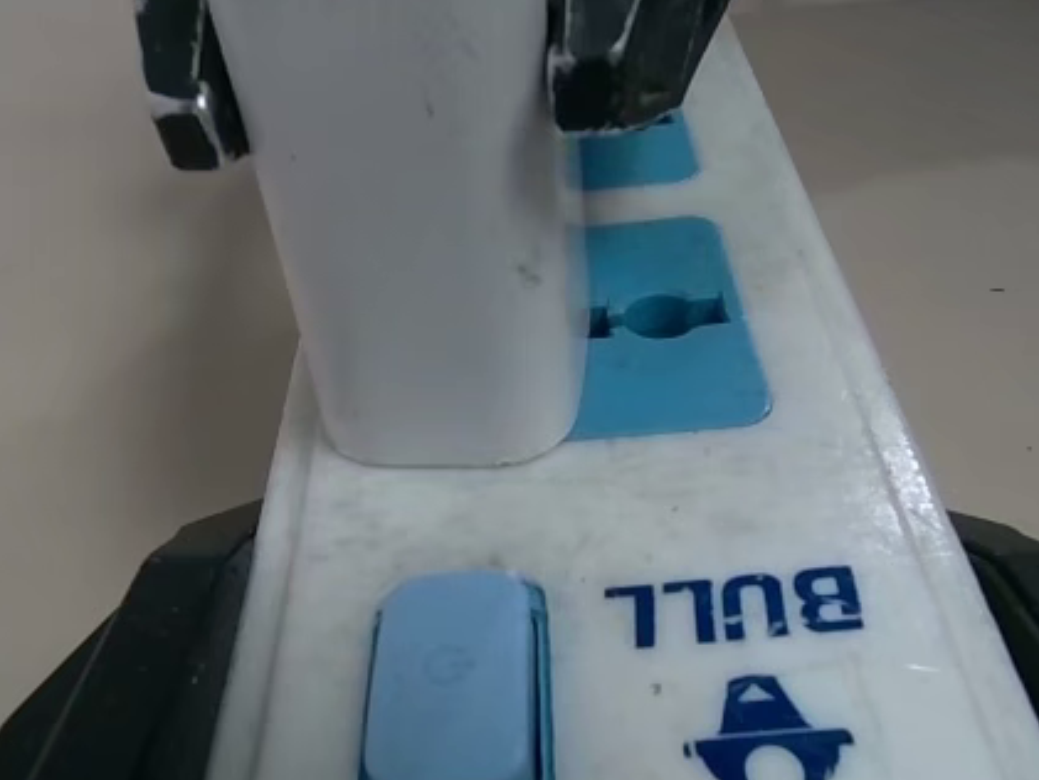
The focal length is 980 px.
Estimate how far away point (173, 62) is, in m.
0.07
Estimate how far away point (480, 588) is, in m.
0.07
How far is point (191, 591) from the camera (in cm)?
7.9
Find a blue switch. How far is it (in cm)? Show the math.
Location: (457, 699)
Endpoints: (366, 705), (549, 705)
Size in the image = 549 − 366 = 183 px
True size ≈ 1.2 cm
Distance = focal length × true size / size in the image = 980 × 1.2 / 183 = 6.4 cm
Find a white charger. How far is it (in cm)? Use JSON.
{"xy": [403, 149], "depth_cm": 6.5}
